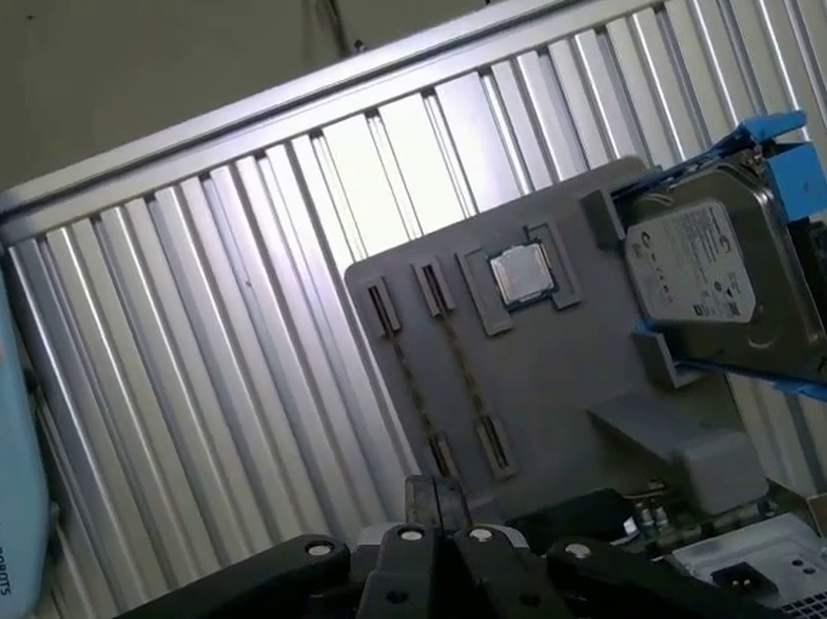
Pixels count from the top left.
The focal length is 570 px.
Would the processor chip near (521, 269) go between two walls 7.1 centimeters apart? yes
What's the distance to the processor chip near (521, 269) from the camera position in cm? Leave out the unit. 35.2
